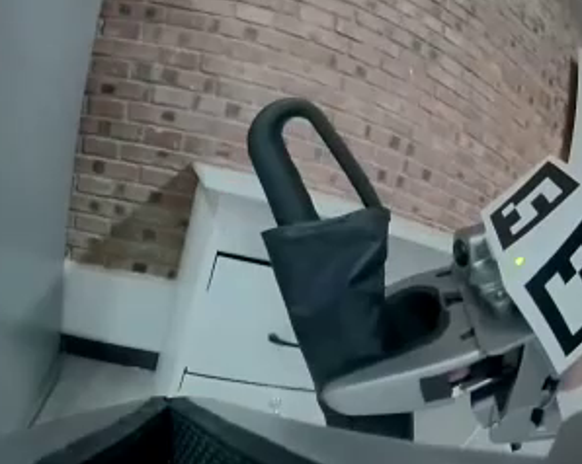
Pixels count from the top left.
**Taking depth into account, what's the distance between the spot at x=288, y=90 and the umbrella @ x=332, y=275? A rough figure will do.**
About 0.84 m apart.

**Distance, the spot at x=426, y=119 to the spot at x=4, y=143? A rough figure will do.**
About 1.24 m apart.

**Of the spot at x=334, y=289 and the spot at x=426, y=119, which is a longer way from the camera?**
The spot at x=426, y=119 is deeper.

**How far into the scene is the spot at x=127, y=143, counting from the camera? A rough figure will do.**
0.75 m or so.

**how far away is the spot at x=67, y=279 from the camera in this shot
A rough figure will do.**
It's about 0.73 m away.

